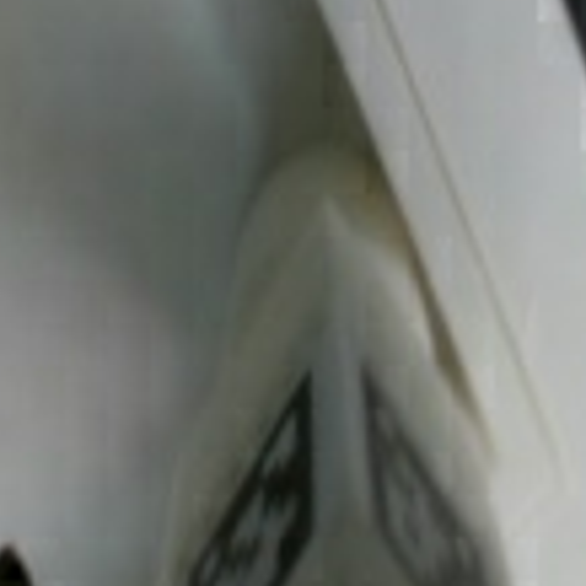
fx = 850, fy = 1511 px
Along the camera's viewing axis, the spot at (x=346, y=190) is 137mm out.
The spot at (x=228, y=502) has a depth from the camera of 96mm.
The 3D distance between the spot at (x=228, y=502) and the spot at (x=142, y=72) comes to 61mm.
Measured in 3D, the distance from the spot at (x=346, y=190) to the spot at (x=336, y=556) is 68mm.
